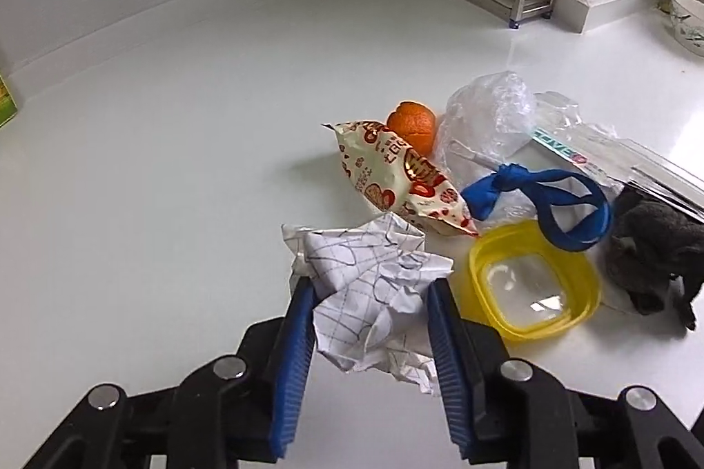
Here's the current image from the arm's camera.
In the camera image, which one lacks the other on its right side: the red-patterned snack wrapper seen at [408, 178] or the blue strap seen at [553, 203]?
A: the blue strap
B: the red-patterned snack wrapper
A: the blue strap

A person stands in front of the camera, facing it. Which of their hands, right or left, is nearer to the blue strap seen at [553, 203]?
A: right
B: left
B: left

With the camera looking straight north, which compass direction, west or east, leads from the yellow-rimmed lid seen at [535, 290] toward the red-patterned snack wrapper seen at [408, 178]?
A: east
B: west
B: west

